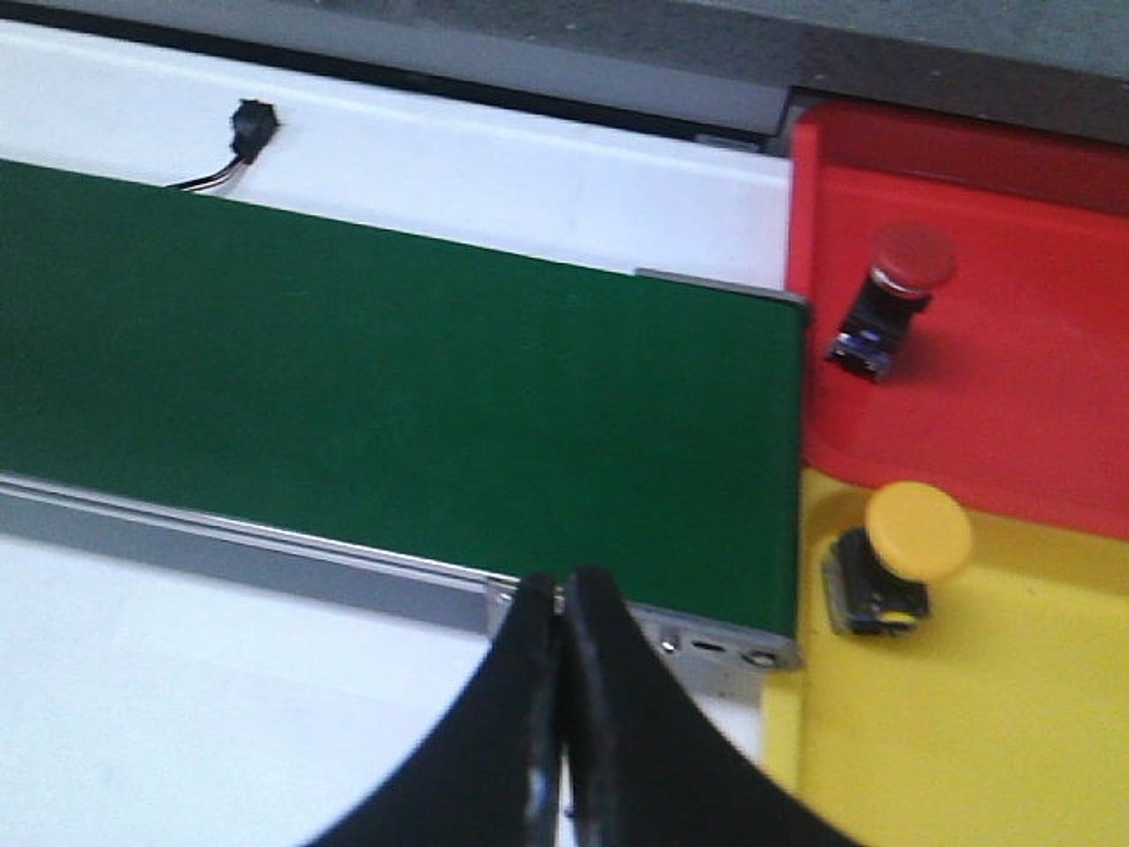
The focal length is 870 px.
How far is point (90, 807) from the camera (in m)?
0.324
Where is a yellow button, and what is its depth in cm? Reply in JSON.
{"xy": [919, 528], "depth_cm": 31.7}
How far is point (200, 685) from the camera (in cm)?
35.0
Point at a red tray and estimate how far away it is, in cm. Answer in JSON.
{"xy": [1001, 406], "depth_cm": 43.8}
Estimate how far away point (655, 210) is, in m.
0.504
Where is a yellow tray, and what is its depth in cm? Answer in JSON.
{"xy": [978, 727], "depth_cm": 35.3}
